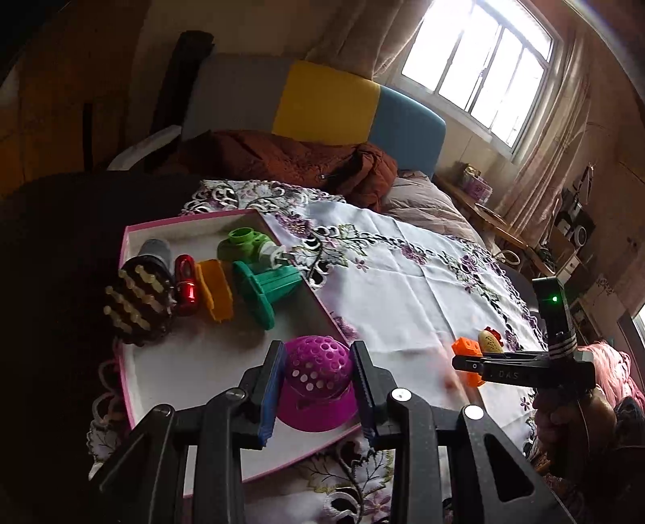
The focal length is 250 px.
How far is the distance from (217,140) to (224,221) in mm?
537

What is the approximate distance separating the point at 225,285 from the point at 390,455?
0.221 metres

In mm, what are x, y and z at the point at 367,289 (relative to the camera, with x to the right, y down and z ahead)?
(68, 11, 330)

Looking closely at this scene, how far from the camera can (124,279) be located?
0.154 m

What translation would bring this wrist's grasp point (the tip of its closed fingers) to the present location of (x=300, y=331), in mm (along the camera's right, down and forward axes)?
(-17, 16, 115)

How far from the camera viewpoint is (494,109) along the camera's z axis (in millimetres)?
1026

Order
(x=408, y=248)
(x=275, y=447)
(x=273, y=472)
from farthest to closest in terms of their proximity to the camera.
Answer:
(x=408, y=248), (x=275, y=447), (x=273, y=472)

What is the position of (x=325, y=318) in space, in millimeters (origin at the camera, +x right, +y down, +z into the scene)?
(9, 35, 237)

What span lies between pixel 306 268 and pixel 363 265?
9.2cm

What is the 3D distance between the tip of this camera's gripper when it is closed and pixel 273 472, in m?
0.106

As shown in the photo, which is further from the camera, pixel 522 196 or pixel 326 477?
pixel 522 196

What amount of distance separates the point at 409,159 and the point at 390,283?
853 mm

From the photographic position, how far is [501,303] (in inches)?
18.18

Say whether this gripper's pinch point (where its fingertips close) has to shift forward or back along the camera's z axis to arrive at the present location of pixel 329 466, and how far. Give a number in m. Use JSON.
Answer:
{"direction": "forward", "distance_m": 0.033}

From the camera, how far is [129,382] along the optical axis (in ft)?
0.459

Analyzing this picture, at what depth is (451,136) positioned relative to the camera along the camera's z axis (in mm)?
1130

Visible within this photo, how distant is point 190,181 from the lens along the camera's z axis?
1.341 feet

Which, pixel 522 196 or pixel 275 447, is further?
pixel 522 196

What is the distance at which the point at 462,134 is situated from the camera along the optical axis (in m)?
1.123

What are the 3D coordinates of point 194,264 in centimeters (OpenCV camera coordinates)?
(-13.0, -1.8, 24.0)

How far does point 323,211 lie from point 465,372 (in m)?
0.361

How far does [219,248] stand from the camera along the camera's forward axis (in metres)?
0.257

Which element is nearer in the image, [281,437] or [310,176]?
[281,437]

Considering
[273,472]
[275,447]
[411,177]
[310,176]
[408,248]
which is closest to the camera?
[273,472]

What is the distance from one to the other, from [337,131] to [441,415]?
3.305 ft

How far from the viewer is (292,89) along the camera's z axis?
2.419 feet

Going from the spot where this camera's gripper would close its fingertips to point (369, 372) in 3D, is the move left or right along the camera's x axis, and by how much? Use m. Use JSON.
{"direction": "right", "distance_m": 0.020}
